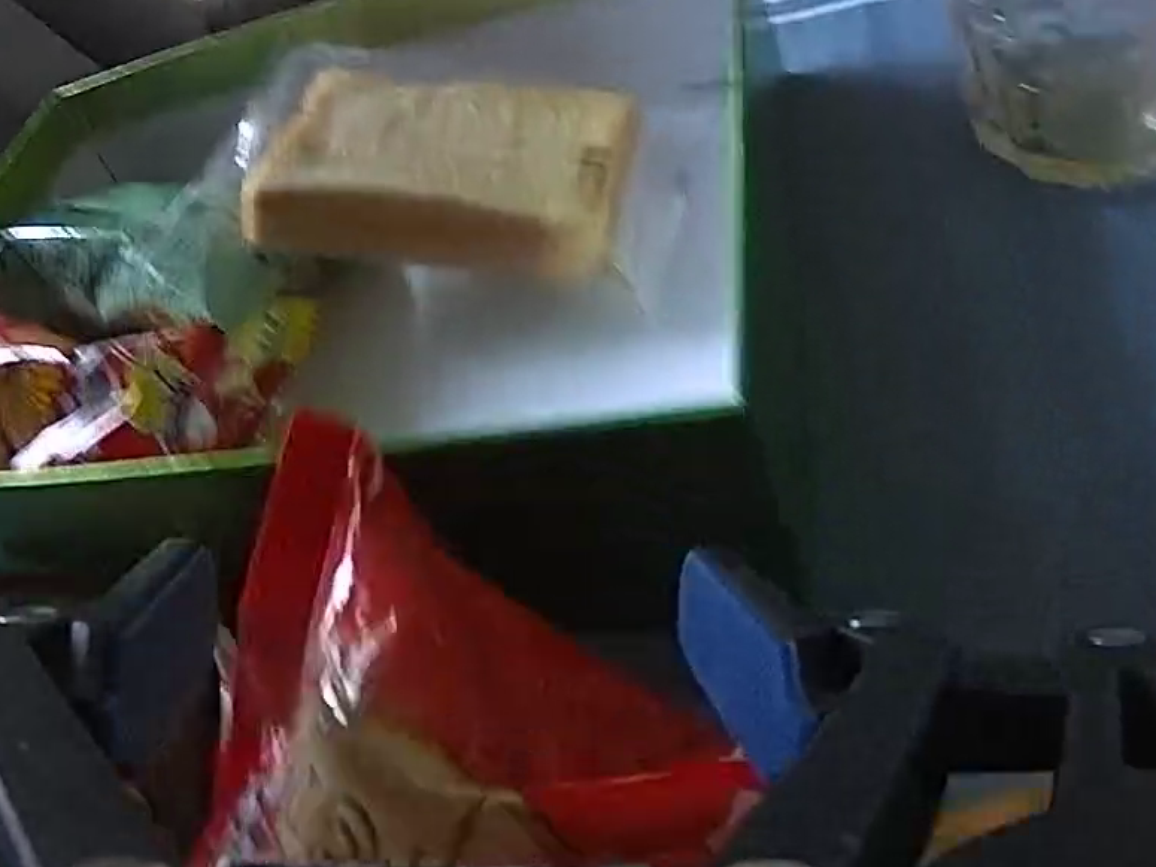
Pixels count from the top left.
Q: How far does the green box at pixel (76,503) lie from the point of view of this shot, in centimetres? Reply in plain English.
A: The green box at pixel (76,503) appears at a camera distance of 23.6 centimetres.
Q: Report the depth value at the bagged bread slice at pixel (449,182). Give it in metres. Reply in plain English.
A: The z-distance from the camera to the bagged bread slice at pixel (449,182) is 0.303 metres.
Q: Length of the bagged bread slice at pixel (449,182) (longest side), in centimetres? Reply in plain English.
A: At full length, the bagged bread slice at pixel (449,182) measures close to 11.8 centimetres.
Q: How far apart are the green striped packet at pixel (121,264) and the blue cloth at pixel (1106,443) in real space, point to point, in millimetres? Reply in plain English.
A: distance from the green striped packet at pixel (121,264) to the blue cloth at pixel (1106,443) is roughly 271 millimetres
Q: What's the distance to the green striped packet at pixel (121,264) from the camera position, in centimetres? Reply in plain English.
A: From where the picture was taken, the green striped packet at pixel (121,264) is about 32.6 centimetres away.
